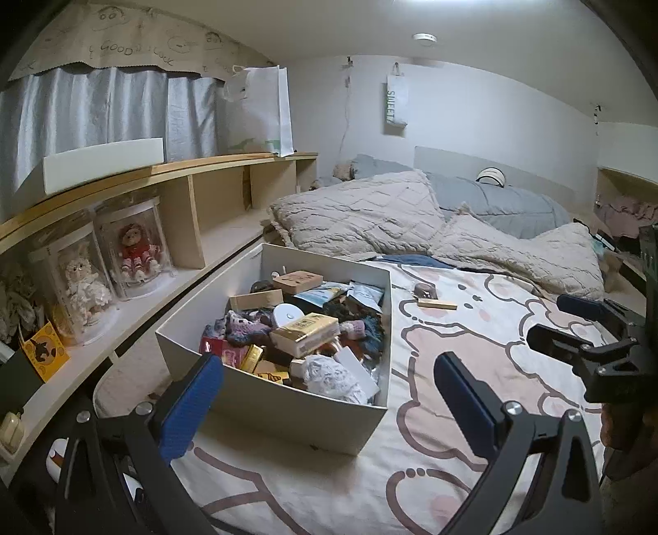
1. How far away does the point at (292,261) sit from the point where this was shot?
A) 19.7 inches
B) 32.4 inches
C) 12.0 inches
A) 19.7 inches
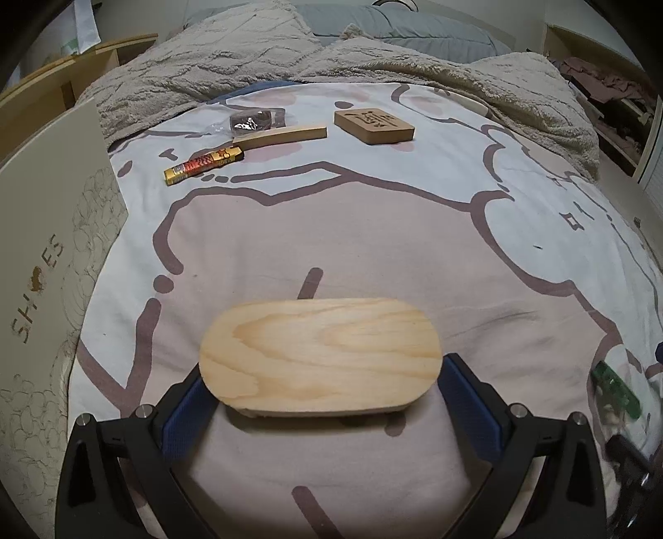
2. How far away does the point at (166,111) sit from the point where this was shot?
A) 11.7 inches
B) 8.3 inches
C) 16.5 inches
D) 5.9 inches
A) 11.7 inches
